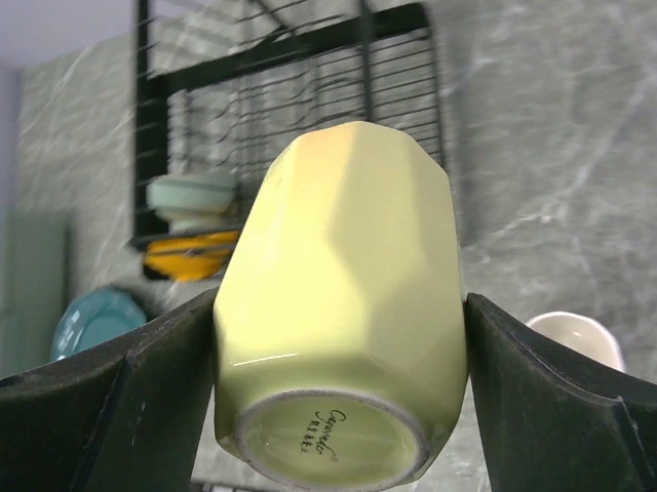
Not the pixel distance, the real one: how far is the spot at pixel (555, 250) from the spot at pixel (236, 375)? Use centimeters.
Around 43.1 cm, point to point.
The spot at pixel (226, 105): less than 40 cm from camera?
No.
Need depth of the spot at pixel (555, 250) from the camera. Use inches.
Its depth is about 17.6 in.
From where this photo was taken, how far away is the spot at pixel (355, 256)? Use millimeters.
It's about 113 mm away.
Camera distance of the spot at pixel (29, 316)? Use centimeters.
70.8 cm.
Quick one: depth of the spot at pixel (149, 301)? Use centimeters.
Depth: 69.6 cm.
